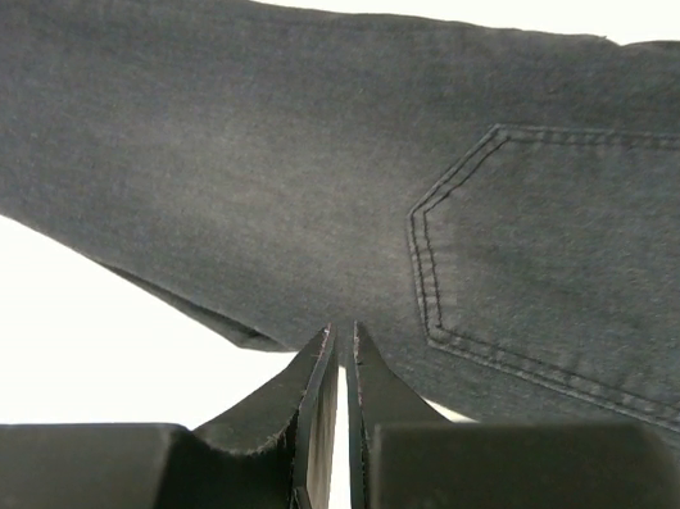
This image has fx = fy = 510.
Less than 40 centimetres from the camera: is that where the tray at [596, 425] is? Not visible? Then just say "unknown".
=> unknown
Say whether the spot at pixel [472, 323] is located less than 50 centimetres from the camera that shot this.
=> yes
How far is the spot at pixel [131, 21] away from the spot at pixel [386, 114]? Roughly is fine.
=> 19 centimetres
